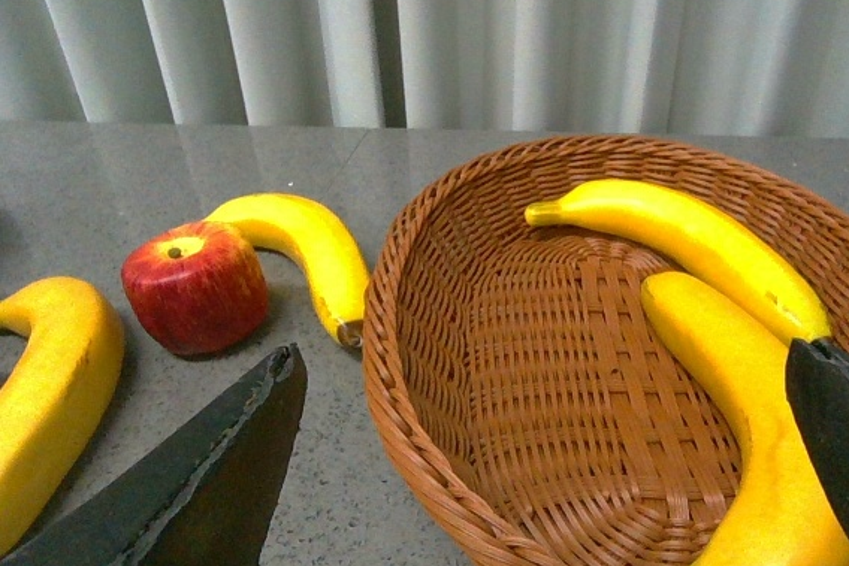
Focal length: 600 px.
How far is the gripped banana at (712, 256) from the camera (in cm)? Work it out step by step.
Actual size ≈ 16.4 cm
Edge pixels: (570, 191), (823, 308)
Apparent size = √((823 - 570)² + (308 - 191)²) = 279 px
Depth = focal length · actual size / apparent size = 600 · 16.4 / 279 = 35.3 cm
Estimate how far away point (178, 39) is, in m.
0.610
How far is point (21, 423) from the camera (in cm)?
24.4
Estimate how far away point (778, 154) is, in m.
0.571
